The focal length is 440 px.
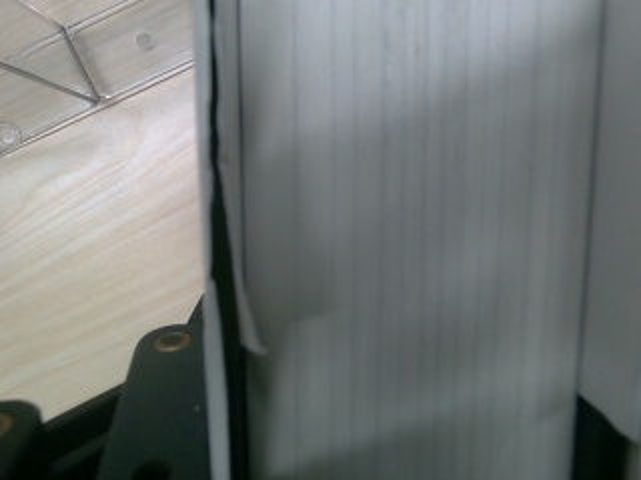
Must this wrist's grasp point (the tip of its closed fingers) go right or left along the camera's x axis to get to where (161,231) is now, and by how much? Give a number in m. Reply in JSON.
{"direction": "left", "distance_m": 0.106}

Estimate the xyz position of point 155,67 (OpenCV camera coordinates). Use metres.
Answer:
(-0.097, -0.101, 0.251)

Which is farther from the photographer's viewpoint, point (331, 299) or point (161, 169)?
point (161, 169)

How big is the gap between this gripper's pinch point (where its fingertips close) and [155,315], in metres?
0.199

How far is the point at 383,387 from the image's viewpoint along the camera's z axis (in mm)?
63

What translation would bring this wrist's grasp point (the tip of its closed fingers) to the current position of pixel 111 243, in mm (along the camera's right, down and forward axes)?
(-136, -6, 149)

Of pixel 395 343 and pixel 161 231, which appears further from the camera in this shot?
pixel 161 231

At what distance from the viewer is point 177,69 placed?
0.829ft

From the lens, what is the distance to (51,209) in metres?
0.257

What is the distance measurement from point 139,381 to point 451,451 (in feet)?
0.158

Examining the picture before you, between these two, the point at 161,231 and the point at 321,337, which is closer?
the point at 321,337

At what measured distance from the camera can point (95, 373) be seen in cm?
27.3

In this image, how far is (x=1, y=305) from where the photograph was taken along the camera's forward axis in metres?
0.261

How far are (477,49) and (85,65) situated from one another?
257 millimetres

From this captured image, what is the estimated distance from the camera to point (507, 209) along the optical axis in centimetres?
6.1

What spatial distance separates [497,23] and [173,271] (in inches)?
9.71

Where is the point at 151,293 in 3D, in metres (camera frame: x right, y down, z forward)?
(-0.106, 0.033, 0.270)

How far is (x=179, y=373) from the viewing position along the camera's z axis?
0.067m

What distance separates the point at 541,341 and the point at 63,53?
0.283m

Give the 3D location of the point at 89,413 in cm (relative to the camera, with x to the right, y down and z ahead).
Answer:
(-3.5, 2.6, 6.4)

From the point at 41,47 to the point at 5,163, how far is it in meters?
0.070

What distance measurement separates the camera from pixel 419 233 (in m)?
0.061

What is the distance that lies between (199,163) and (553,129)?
0.758ft

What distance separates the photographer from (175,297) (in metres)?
0.273

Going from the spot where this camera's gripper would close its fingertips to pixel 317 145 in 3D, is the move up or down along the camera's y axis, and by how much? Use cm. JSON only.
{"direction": "up", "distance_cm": 2.0}
